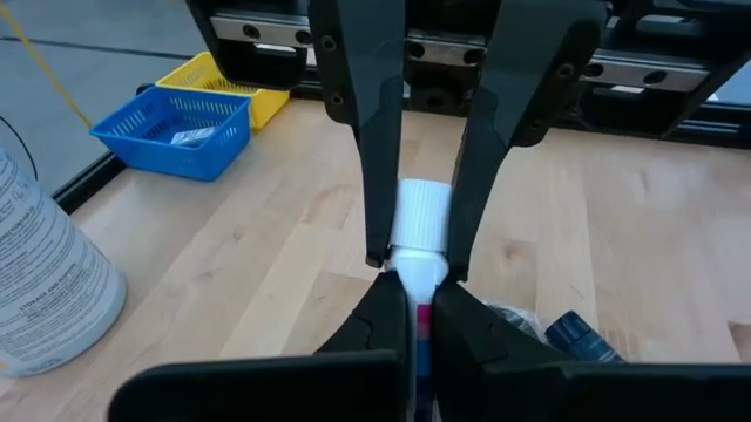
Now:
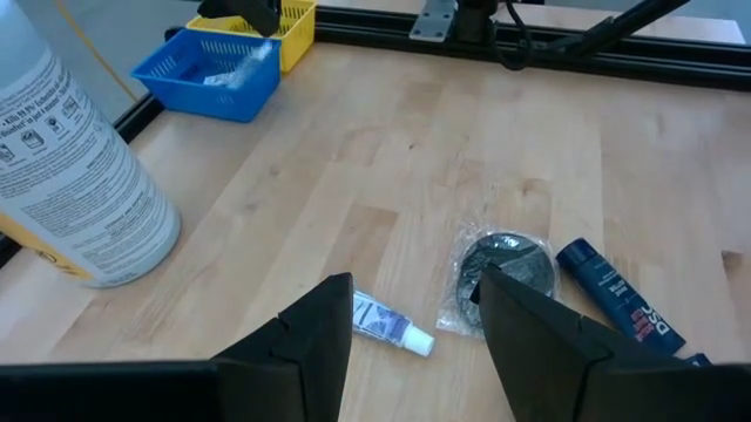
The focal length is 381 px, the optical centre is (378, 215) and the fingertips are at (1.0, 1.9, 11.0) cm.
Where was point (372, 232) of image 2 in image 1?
[340, 305]
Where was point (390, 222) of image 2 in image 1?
[360, 292]
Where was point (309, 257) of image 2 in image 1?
[268, 333]
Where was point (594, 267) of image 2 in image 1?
[589, 347]
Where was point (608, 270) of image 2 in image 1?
[605, 349]
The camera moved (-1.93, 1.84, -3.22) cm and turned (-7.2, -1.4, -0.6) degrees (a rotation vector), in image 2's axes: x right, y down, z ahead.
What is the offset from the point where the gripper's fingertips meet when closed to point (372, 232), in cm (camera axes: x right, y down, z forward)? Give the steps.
Same point in image 1: (340, 305)
Lens distortion: small
Corrected for the turn = (340, 305) rotated by (7.2, 1.4, 0.6) degrees = (349, 255)
Disparity in x = 349 − 372 = -23 px
Pixels from centre = 349 − 378 = -29 px
Depth = (focal length × move right − pixels from centre × move ahead) / disparity = (381 × (-1.93) − (-29) × (-3.22)) / (-23) = (-735.33 − 93.38) / (-23) = -828.71 / (-23) = 36.0 cm
Right of the camera = (x − centre x) × depth / focal length = (372 − 378) × 36.0 / 381 = -0.6 cm
Down from the camera = (y − centre y) × depth / focal length = (232 − 215) × 36.0 / 381 = 1.6 cm
From the fingertips = (right, down, depth) − fingertips = (-0.6, 1.6, 36.0) − (1.0, 1.9, 11.0) = (-1.6, -0.3, 25.0) cm
If I closed now, would that point be between the fingertips? no
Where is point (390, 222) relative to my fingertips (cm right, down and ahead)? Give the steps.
Same point in image 1: (360, 292)
Lens distortion: small
Corrected for the turn = (360, 292) rotated by (7.2, 1.4, 0.6) degrees = (369, 243)
Disparity in x = 369 − 390 = -21 px
Pixels from centre = 369 − 378 = -9 px
Depth = (focal length × move right − pixels from centre × move ahead) / disparity = (381 × (-1.93) − (-9) × (-3.22)) / (-21) = (-735.33 − 28.98) / (-21) = -764.31 / (-21) = 36.4 cm
Right of the camera = (x − centre x) × depth / focal length = (390 − 378) × 36.4 / 381 = 1.1 cm
Down from the camera = (y − centre y) × depth / focal length = (222 − 215) × 36.4 / 381 = 0.7 cm
From the fingertips = (right, down, depth) − fingertips = (1.1, 0.7, 36.4) − (1.0, 1.9, 11.0) = (0.1, -1.2, 25.4) cm
If I closed now, would that point be between the fingertips? no
